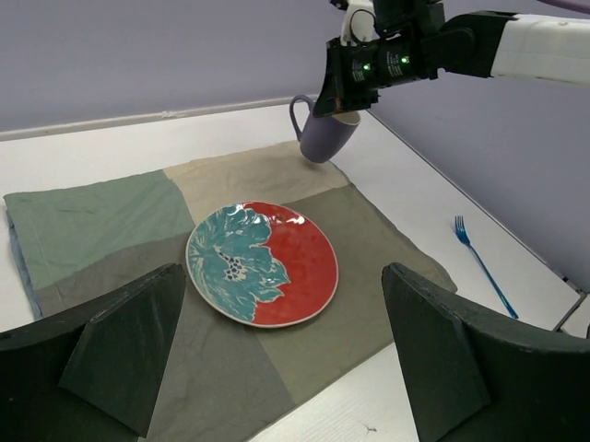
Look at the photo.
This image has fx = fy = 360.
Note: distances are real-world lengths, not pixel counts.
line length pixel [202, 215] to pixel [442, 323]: 488 mm.
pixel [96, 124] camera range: 624 mm.
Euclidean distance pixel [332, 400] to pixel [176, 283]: 347 mm.
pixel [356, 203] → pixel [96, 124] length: 481 mm.
